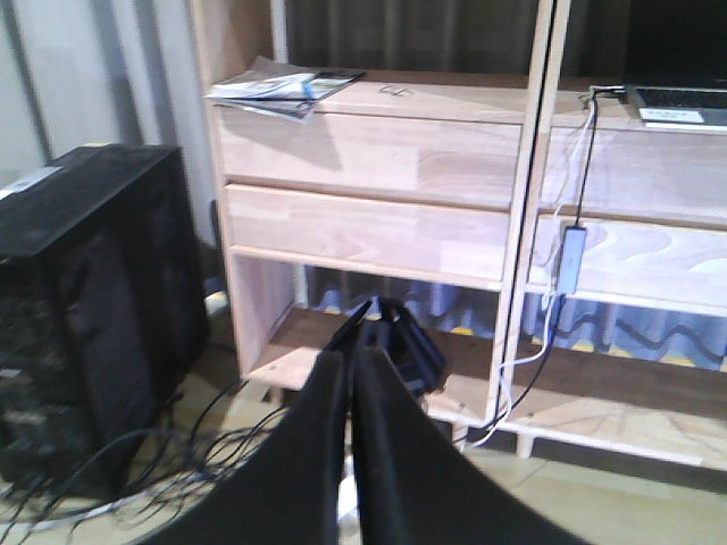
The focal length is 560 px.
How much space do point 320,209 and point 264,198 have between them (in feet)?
0.390

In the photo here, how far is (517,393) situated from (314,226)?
61.5 centimetres

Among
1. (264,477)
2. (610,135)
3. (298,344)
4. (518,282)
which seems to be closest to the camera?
(264,477)

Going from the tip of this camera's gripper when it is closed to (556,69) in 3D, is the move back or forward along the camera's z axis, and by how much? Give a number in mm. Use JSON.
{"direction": "forward", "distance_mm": 734}

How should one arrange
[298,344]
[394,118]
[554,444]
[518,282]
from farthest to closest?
[298,344]
[554,444]
[518,282]
[394,118]

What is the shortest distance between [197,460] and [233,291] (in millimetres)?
387

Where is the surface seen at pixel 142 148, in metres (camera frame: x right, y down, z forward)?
(-0.515, -0.252, 1.389)

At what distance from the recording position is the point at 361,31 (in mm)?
1283

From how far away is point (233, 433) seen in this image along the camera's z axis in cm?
133.1

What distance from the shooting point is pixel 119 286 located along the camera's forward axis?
114.7 cm

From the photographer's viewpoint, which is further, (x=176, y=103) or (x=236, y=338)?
(x=176, y=103)

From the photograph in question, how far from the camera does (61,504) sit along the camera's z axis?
1.184 metres

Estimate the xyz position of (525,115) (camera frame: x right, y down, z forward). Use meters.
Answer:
(0.276, -0.214, 0.894)

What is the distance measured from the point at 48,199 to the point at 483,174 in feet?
2.766

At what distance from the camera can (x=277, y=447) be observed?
8.0 centimetres

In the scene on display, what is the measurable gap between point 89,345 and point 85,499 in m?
0.377

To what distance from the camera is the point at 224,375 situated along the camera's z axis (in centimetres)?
150.3

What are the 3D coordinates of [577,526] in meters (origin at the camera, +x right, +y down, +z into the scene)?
(0.444, 0.543, 1.114)

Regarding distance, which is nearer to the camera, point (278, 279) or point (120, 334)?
point (120, 334)

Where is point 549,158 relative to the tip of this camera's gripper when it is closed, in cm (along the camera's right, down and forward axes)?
(32.1, -17.9, 79.6)

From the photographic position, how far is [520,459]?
1264mm

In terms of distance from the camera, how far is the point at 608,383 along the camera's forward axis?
1.317 metres

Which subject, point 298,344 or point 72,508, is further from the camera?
point 298,344

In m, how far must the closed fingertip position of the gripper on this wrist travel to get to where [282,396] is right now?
1.340

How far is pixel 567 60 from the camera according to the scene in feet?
3.830

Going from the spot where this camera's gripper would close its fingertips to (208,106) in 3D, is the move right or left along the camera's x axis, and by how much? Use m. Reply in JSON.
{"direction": "left", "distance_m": 0.262}

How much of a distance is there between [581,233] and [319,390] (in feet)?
3.004
